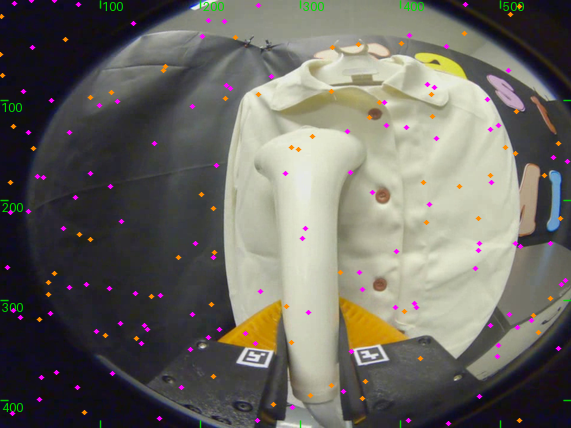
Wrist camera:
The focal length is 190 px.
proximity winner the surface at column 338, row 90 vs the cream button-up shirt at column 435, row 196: The cream button-up shirt at column 435, row 196.
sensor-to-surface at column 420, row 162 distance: 0.150 m.
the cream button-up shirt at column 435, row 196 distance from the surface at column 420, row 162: 0.041 m.
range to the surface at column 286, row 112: 0.208 m.
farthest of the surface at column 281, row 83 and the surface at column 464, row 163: The surface at column 281, row 83.
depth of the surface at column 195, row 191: 0.408 m.
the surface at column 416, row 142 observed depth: 0.149 m.
